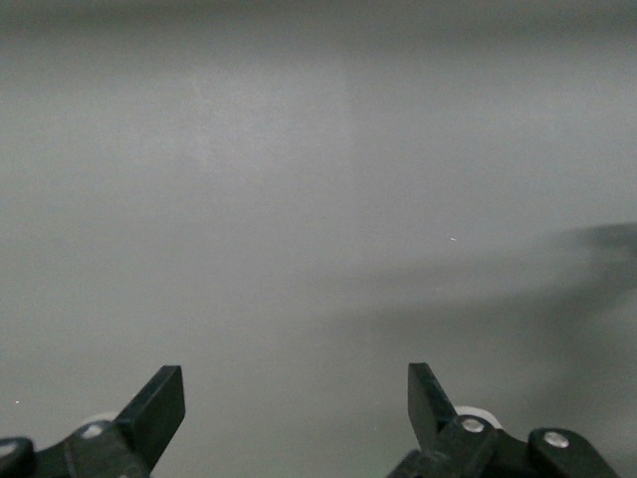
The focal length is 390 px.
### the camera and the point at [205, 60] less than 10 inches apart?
no

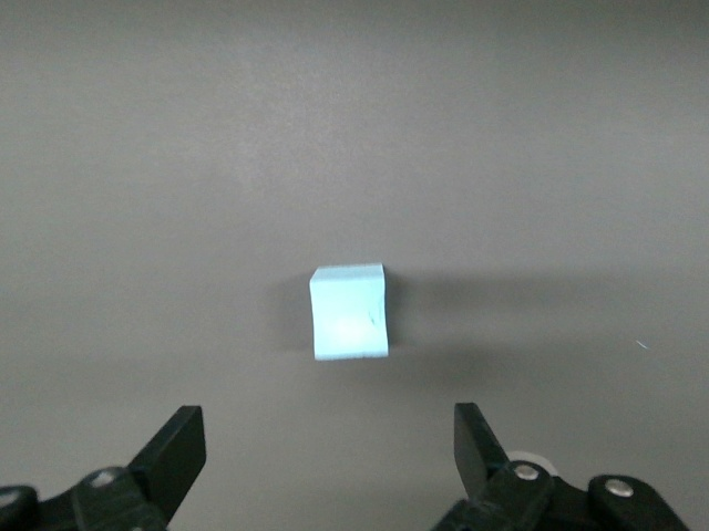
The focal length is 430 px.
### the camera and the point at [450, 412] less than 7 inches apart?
no

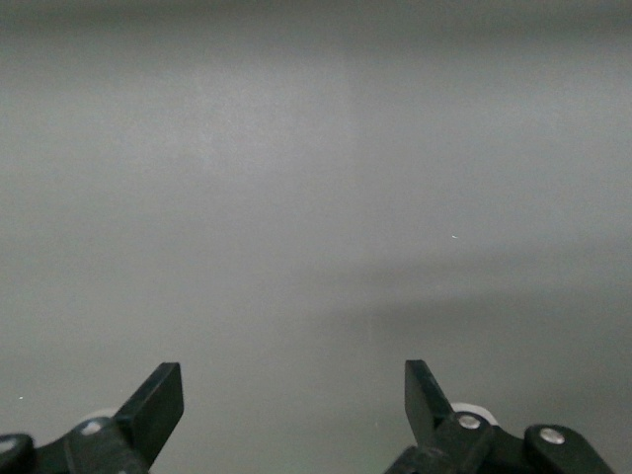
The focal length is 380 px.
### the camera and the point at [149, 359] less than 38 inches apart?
yes

